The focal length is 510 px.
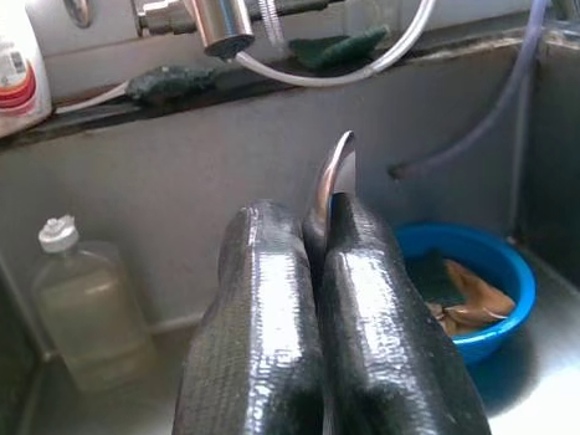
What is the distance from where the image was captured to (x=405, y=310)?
0.066m

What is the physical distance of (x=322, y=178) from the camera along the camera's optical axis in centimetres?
9.5

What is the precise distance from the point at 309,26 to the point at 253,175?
0.140 m

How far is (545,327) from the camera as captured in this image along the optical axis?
421mm

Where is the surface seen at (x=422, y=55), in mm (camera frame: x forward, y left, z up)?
(428, -115, 141)

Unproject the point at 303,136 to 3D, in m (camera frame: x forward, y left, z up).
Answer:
(0.433, -0.011, 0.072)

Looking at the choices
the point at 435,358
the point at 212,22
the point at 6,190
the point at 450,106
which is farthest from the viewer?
the point at 450,106

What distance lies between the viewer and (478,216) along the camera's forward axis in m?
0.506

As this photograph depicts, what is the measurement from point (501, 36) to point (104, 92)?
13.97 inches

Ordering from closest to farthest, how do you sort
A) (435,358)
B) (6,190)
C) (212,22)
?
(435,358)
(212,22)
(6,190)

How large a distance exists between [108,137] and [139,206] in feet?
0.217

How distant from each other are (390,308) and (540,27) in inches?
17.51

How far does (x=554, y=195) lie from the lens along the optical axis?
44.9cm

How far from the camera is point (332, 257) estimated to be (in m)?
0.078

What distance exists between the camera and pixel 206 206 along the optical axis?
1.445 feet

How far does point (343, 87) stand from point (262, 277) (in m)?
0.376

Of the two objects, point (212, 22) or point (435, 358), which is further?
point (212, 22)

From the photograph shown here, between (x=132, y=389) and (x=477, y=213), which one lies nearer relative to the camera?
(x=132, y=389)

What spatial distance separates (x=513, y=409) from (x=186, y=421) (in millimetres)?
372

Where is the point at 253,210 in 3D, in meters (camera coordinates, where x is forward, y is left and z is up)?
(0.084, 0.006, 0.001)

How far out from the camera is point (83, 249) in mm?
391

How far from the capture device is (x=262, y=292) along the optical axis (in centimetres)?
6.5

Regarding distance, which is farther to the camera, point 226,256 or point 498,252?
point 498,252
